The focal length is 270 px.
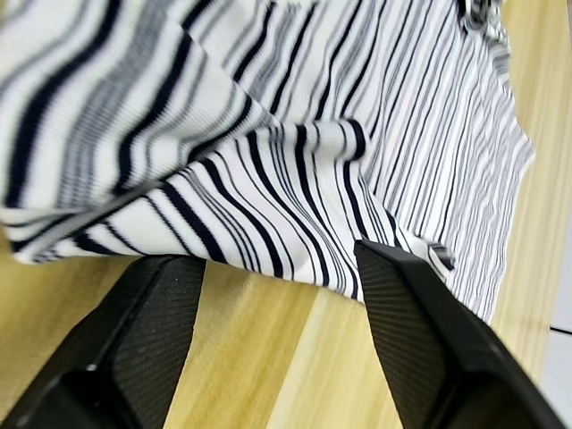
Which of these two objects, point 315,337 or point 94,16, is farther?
point 315,337

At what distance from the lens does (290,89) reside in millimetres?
112

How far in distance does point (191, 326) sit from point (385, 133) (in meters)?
0.149

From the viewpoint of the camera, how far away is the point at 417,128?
18.8cm

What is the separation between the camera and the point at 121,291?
0.206 ft

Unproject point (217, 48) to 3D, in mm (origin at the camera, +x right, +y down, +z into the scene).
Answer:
(-23, -61, 92)

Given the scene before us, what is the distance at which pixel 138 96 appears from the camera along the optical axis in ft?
0.248

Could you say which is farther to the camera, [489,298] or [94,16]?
[489,298]

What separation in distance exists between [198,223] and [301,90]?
0.073 meters

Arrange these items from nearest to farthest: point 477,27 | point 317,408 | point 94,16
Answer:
point 94,16 < point 317,408 < point 477,27

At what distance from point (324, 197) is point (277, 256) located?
0.125 ft

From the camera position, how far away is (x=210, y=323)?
10.2 centimetres

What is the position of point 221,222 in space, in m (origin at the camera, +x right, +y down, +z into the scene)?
(-0.022, -0.002, 0.091)

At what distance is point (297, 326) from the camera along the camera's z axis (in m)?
0.129

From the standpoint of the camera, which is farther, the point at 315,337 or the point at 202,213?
the point at 315,337

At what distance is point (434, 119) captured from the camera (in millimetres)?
200

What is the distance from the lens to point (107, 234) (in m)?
0.072

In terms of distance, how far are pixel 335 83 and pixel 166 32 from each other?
0.075 m

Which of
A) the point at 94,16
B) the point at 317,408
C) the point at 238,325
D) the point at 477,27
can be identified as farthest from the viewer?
the point at 477,27

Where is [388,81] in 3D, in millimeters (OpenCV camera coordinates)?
(62, -89, 164)

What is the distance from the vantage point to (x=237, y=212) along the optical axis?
97 mm

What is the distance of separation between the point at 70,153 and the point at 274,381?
11.7 centimetres
